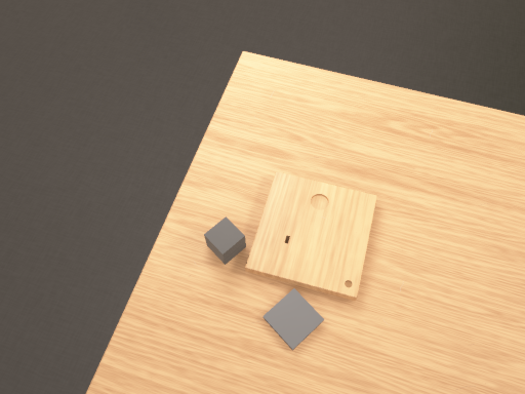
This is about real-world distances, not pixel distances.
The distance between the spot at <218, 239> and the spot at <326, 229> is 12.1 cm.
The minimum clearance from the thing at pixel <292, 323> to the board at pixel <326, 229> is 0.6 cm.
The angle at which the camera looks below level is 62°.
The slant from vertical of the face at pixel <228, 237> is 90°.
